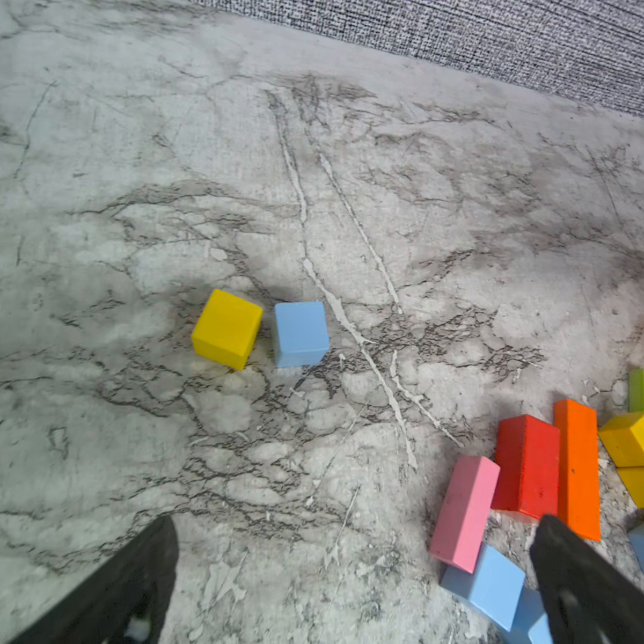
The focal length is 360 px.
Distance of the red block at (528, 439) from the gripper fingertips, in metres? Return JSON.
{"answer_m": 0.18}
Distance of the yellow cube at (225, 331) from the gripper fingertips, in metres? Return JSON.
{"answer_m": 0.13}
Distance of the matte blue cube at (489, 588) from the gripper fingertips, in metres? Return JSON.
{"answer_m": 0.15}
